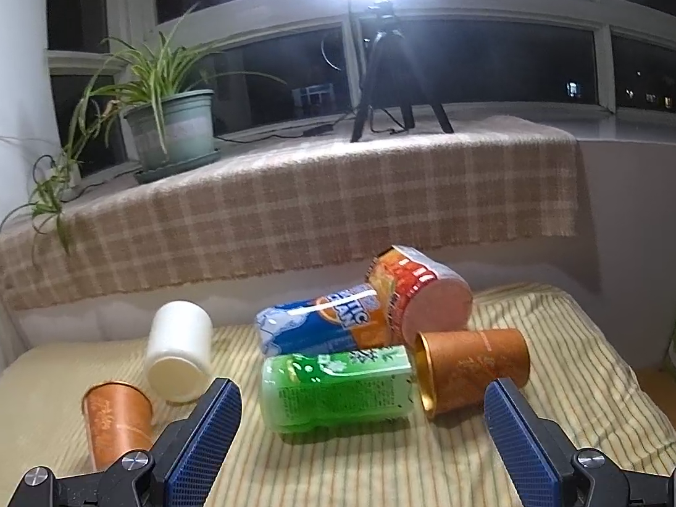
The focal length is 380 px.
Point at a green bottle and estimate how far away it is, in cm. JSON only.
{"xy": [307, 393], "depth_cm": 27.0}
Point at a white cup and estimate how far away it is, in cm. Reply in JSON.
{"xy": [179, 343], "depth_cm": 32.9}
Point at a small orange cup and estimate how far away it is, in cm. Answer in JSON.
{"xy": [457, 367], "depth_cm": 26.6}
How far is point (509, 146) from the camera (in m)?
0.398
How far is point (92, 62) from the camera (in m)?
0.712
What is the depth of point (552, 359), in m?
0.328
